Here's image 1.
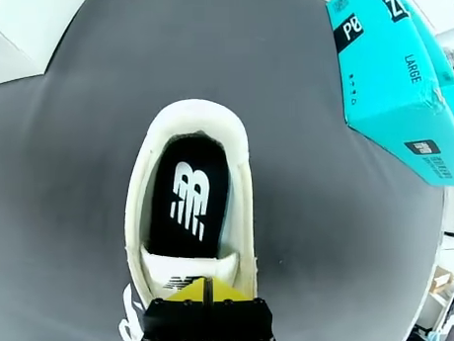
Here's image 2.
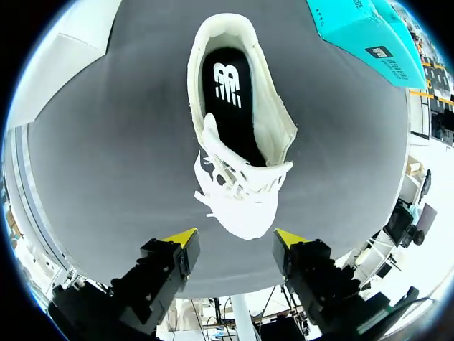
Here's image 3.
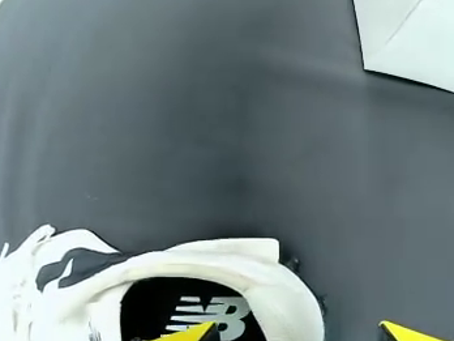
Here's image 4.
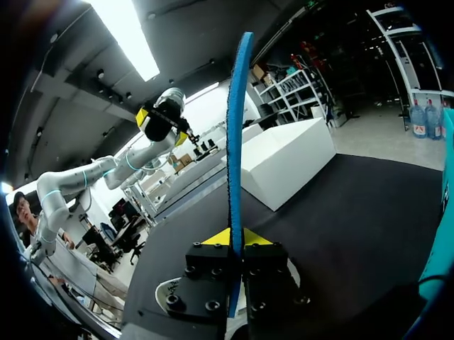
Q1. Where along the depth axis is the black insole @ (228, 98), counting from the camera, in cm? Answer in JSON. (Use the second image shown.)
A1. {"value_cm": 16.5}

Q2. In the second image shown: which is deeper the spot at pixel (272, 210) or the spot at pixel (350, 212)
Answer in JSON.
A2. {"value": "spot at pixel (350, 212)"}

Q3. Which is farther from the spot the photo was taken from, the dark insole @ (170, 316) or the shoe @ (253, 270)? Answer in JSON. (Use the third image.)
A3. {"value": "dark insole"}

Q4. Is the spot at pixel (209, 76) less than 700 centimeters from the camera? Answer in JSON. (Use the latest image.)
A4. {"value": true}

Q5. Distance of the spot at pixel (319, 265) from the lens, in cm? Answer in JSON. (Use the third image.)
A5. {"value_cm": 18.3}

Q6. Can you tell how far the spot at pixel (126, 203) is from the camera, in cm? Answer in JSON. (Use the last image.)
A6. {"value_cm": 177.0}

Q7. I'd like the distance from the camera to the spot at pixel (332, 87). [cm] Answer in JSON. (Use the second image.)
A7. {"value_cm": 19.8}

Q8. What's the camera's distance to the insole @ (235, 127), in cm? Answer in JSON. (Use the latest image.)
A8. {"value_cm": 7.5}

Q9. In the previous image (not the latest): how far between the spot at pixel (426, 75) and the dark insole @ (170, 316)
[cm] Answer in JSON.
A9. {"value_cm": 29.2}

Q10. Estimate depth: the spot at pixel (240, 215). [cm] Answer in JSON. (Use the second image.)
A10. {"value_cm": 18.4}

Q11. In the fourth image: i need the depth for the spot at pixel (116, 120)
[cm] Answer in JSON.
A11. {"value_cm": 335.1}

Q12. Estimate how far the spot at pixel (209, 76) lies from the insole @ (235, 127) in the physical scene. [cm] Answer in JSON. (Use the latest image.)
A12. {"value_cm": 534.5}

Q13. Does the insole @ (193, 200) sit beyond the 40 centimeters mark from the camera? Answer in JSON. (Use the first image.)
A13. {"value": false}

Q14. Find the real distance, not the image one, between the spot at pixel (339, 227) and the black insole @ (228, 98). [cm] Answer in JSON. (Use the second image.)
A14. {"value_cm": 43.8}

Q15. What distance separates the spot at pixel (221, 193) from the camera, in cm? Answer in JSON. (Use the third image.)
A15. {"value_cm": 20.2}

